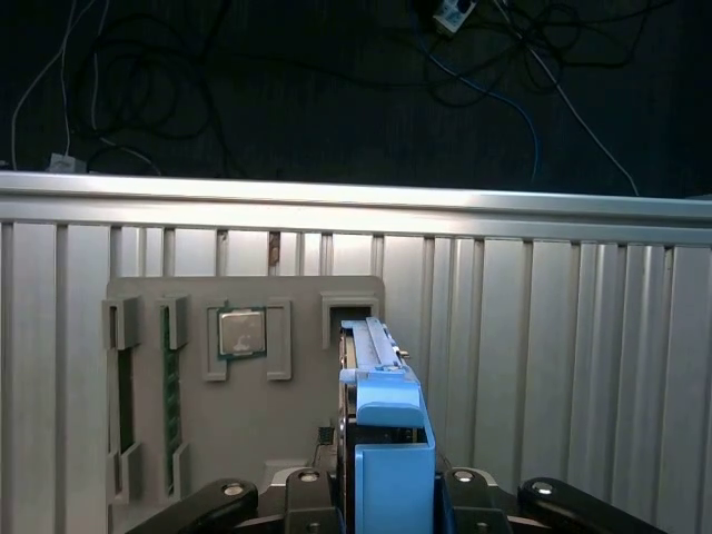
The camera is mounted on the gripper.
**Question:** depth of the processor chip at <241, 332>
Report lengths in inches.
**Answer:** 12.7

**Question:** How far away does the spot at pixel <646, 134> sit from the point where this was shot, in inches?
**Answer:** 46.7

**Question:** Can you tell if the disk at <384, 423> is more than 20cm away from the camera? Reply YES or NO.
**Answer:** NO

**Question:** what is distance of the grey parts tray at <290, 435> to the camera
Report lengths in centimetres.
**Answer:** 33.4

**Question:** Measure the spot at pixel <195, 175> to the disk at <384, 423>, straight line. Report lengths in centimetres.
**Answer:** 115.2

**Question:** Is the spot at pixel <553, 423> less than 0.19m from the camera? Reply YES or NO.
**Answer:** NO

